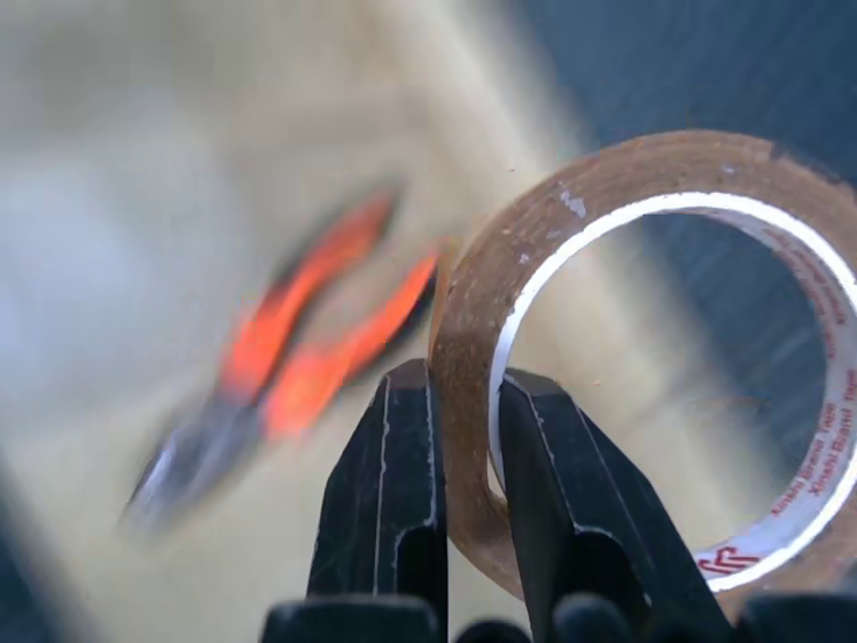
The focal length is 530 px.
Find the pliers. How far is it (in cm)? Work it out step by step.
Position in the image: (277, 382)
Edges: (240, 329), (320, 413)
Size in pixels = sqrt((320 - 240)**2 + (413 - 329)**2) = 116 px
True size ~ 4.2 cm
Distance from the camera = focal length * true size / size in pixels = 530 * 4.2 / 116 = 19.2 cm
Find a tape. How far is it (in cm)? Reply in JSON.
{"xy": [733, 180], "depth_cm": 10.0}
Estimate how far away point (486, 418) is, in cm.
9.7
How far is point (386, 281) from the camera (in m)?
0.218
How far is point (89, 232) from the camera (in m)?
0.181
